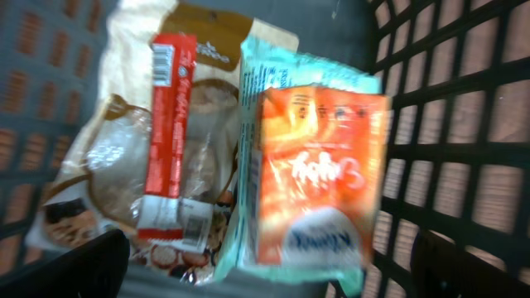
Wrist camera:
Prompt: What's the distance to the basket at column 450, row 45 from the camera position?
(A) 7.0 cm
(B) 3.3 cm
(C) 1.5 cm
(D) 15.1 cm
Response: D

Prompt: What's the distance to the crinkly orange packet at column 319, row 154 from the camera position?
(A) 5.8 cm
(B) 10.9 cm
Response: B

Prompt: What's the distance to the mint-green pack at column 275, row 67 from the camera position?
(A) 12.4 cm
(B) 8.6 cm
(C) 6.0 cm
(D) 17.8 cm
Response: A

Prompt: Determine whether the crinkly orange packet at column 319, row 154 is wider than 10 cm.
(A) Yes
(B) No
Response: B

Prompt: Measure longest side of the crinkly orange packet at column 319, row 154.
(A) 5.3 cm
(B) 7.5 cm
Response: B

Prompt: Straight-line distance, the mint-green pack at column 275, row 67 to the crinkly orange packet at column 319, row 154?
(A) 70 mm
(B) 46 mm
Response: B

